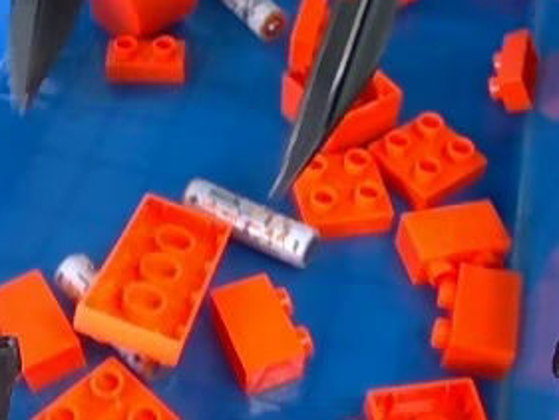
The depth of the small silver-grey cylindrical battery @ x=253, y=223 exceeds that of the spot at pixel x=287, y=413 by 34 mm.
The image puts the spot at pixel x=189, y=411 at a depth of 219 mm.
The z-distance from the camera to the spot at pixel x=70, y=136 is 289 mm.
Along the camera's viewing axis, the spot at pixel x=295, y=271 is 252 mm out.
